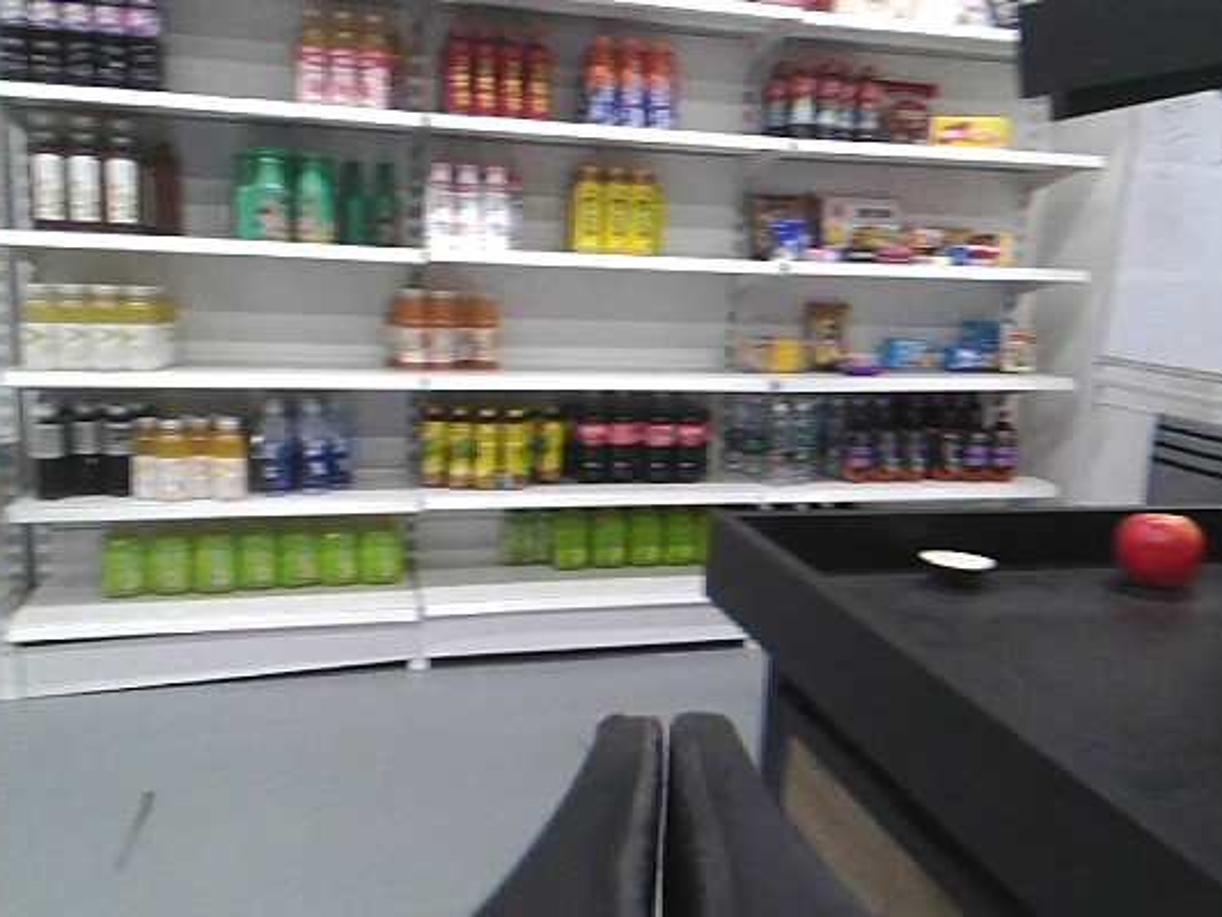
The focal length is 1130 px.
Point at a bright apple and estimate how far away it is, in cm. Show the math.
Pixel: (1156, 544)
Edges: (1158, 514), (1158, 585)
Size in the image = 585 - 514 = 71 px
Real size ≈ 8.1 cm
Depth = focal length * real size / size in the image = 1130 * 8.1 / 71 = 128.9 cm
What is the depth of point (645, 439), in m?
2.945
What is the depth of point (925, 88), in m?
3.041
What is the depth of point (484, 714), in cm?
249.1
